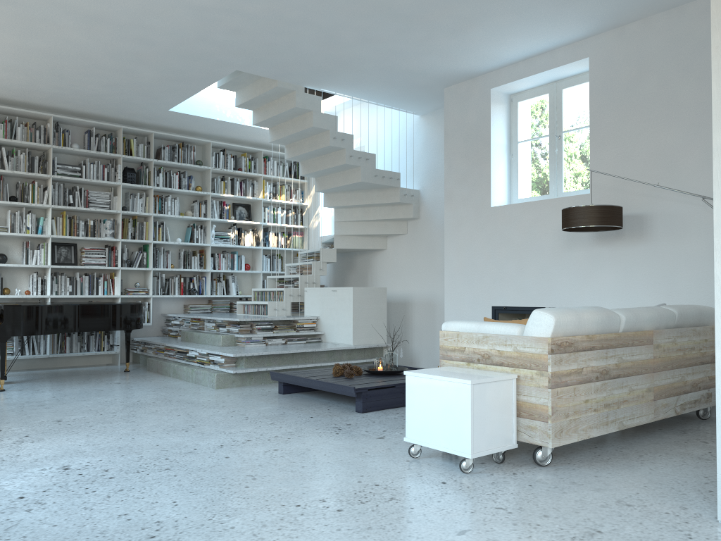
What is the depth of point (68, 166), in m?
7.931
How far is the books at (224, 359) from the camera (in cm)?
644.7
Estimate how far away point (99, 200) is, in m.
8.153
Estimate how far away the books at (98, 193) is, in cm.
815.8
